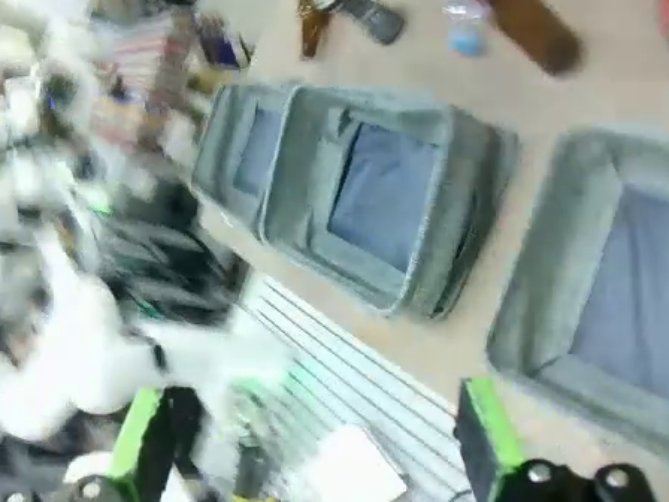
### For point (148, 305) and point (389, 251), whose distance to the camera is larger?
My answer is point (148, 305).

### Need the camera-distance difference: point (162, 269) minus the dark can located at (357, 8). Measure in millimeters.
Approximately 1775 millimeters.

### Looking at this photo, what's the depth of point (226, 462)? Measure in millimeters.
Roughly 1019 millimeters.

### How far back from the lens is point (396, 212)? Measure in millimeters.
About 655 millimeters.

